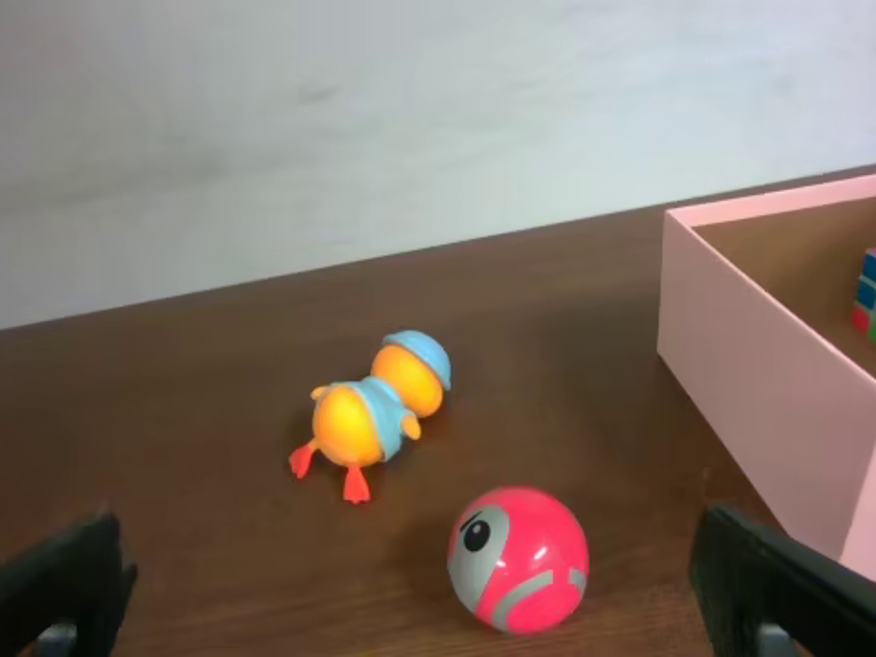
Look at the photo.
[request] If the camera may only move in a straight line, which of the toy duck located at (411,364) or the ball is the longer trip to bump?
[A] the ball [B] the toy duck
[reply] B
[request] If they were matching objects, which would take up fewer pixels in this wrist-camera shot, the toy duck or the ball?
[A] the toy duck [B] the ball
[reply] A
